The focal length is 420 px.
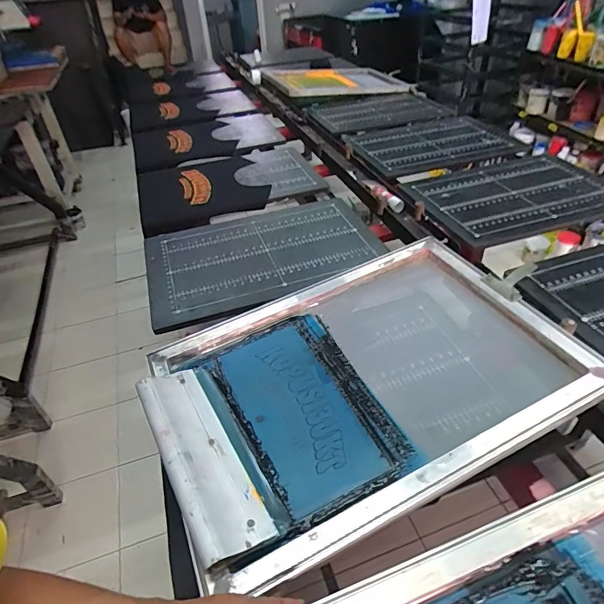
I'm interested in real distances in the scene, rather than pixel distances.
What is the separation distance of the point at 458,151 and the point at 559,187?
355 mm

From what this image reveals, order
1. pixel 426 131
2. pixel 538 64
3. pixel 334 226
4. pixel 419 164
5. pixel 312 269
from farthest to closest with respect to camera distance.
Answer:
pixel 538 64 > pixel 426 131 > pixel 419 164 > pixel 334 226 > pixel 312 269

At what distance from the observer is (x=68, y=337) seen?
2.046 metres

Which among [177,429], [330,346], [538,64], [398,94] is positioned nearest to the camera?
[177,429]

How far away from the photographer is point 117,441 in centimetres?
159.4

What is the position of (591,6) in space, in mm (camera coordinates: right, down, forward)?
(1293, -1320, 1883)

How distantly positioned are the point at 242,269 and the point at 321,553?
68.3 cm

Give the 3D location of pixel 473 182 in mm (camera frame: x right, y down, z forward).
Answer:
(519, -361, 1275)

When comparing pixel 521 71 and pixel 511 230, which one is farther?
pixel 521 71

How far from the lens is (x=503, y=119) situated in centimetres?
229.8

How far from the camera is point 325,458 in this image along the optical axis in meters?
0.629

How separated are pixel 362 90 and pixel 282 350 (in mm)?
1619

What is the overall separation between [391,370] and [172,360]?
0.410 meters

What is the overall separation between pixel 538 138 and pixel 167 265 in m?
2.203

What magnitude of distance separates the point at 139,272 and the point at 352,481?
7.063 feet

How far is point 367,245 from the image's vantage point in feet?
3.525

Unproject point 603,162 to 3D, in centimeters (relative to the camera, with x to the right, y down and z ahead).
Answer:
(145.3, -67.2, 203.0)

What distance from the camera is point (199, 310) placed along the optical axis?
93.7cm

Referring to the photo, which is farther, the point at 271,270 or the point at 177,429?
the point at 271,270

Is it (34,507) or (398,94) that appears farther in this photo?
(398,94)

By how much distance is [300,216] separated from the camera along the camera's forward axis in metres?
1.214

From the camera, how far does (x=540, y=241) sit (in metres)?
2.232

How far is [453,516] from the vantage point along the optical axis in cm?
57.3
